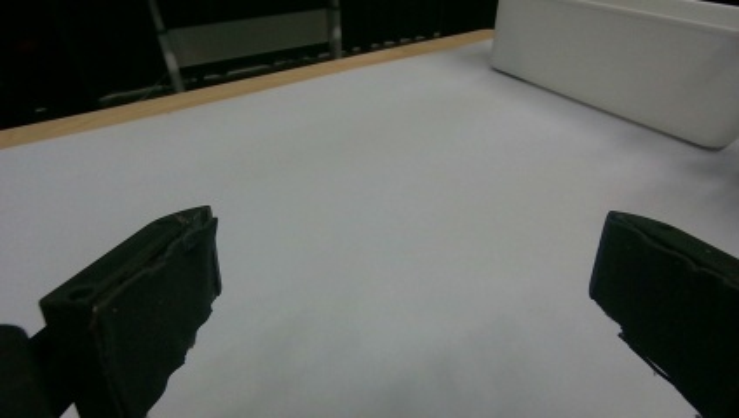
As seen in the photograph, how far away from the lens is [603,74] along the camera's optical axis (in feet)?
1.217

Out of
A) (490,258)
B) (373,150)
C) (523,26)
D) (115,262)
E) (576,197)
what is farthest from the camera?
(523,26)

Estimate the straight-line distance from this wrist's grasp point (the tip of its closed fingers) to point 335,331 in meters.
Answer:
0.097

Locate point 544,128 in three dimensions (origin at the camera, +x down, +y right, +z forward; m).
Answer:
(-0.078, 0.167, 0.361)

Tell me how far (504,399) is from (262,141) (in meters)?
0.271

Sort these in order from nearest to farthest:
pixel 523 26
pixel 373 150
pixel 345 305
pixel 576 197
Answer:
pixel 345 305
pixel 576 197
pixel 373 150
pixel 523 26

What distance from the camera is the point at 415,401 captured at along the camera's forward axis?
6.45 inches

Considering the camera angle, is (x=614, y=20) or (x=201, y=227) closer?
(x=201, y=227)

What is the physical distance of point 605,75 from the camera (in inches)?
14.60

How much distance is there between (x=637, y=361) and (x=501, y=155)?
0.186m

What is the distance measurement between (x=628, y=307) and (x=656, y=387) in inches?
5.26

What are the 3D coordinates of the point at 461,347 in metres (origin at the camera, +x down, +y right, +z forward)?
(0.067, 0.044, 0.184)

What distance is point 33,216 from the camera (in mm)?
255

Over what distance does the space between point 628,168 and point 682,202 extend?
0.159 ft

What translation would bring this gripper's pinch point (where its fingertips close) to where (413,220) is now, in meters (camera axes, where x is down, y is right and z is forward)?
(0.000, 0.020, 0.142)

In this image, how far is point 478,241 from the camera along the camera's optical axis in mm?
242

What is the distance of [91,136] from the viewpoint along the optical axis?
341mm

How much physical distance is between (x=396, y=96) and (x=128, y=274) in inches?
15.14

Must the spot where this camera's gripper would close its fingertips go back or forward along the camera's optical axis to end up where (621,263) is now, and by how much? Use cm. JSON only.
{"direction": "back", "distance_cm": 3.6}

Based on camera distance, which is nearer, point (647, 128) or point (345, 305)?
point (345, 305)

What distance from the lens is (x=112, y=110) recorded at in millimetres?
424

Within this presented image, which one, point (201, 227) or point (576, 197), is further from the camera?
point (576, 197)

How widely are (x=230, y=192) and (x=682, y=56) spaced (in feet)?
1.263

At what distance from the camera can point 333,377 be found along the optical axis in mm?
172

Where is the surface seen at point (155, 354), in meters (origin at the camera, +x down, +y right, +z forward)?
(0.026, -0.039, 0.068)

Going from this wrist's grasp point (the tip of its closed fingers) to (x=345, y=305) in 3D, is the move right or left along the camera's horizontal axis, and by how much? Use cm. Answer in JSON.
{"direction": "left", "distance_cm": 2.2}

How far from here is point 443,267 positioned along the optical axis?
0.735 feet
